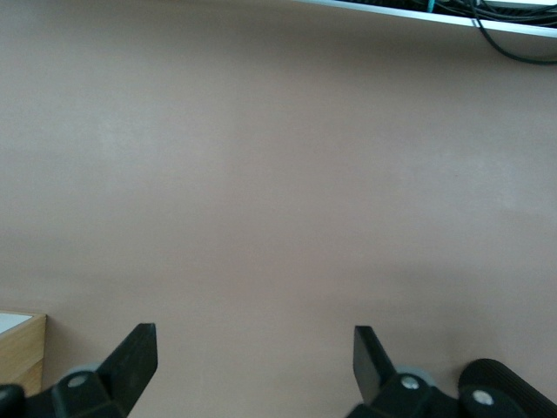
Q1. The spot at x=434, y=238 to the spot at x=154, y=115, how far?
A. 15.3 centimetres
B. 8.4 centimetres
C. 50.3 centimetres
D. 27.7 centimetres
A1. C

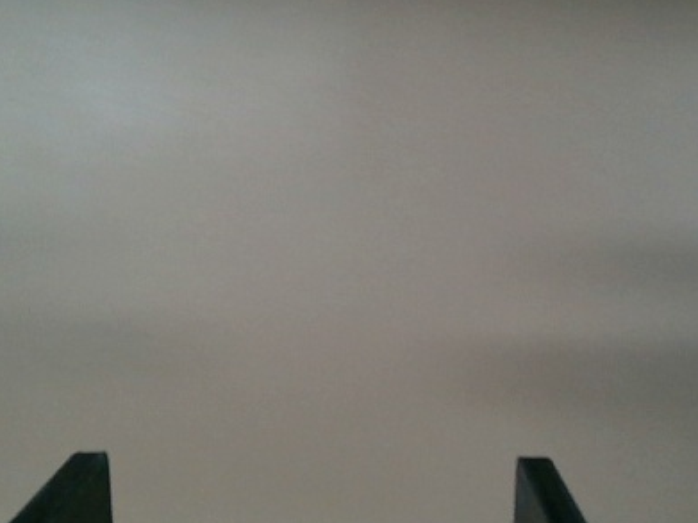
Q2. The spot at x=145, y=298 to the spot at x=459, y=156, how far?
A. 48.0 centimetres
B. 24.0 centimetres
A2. B

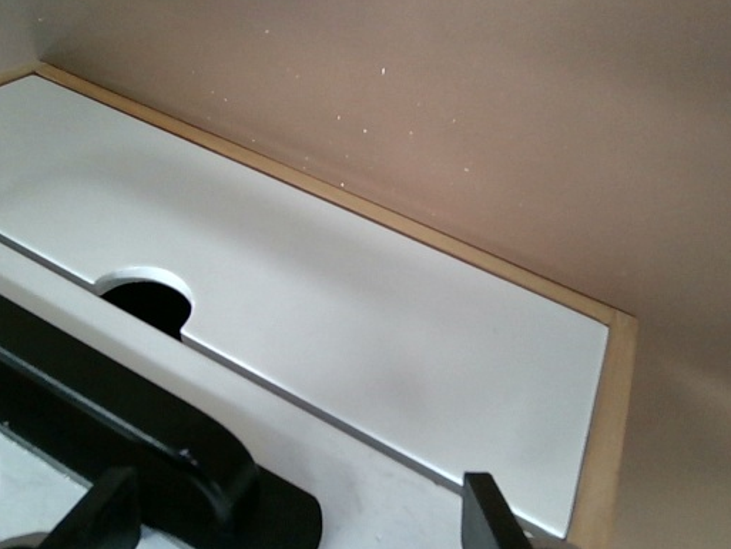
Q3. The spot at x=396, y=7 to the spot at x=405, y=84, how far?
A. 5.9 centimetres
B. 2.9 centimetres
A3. B

